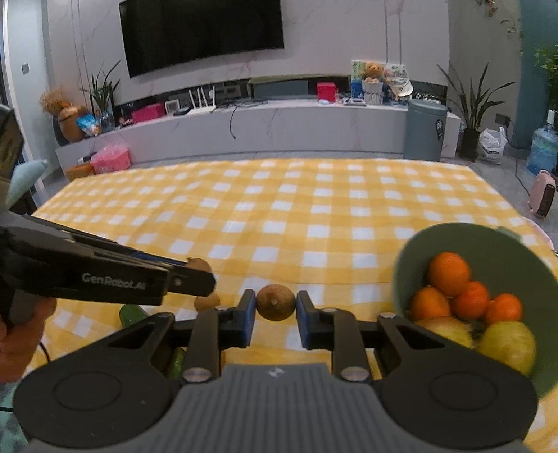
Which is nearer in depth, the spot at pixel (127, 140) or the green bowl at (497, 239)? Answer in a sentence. It looks like the green bowl at (497, 239) is nearer.
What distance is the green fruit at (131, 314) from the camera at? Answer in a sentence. Its depth is about 239 mm.
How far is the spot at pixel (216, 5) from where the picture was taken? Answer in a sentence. I'd estimate 1325 mm.
